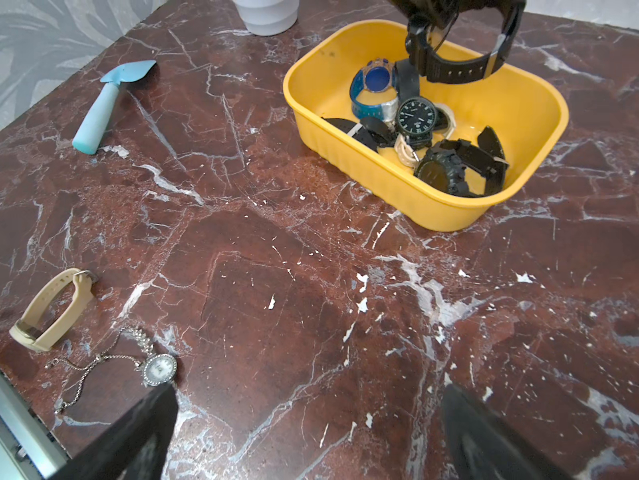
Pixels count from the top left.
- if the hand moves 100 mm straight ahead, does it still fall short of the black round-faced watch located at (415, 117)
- Yes.
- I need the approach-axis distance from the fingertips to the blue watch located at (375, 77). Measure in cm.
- Roughly 32.4 cm.
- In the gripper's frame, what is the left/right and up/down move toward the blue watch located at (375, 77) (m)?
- 0.083 m to the right, then 0.109 m up.
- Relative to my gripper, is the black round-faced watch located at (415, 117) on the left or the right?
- Right.
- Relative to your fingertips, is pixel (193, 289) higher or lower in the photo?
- Higher.
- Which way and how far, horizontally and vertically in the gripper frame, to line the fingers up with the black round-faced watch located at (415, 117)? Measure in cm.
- 10.9 cm to the right, then 7.1 cm up.
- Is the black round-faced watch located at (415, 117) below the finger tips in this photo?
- No.
